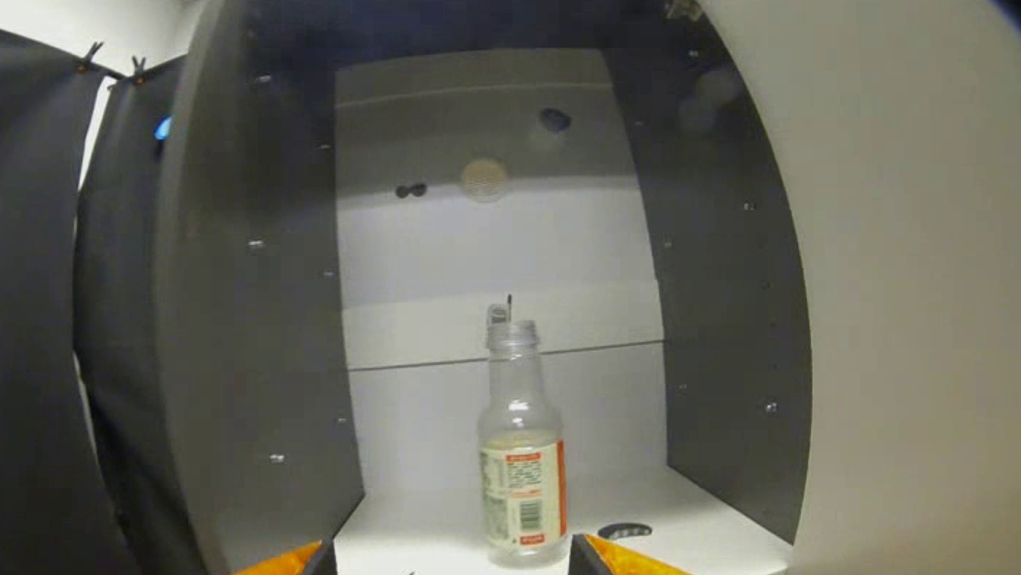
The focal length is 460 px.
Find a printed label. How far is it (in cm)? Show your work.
Location: (520, 472)
Edge pixels: (482, 498), (565, 492)
Apparent size = √((565 − 482)² + (498 − 492)²) = 83 px
Physical size ≈ 5.9 cm
Distance = focal length × physical size / apparent size = 460 × 5.9 / 83 = 32.7 cm
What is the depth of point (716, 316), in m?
0.359
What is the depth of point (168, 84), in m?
0.764
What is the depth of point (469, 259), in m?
0.504
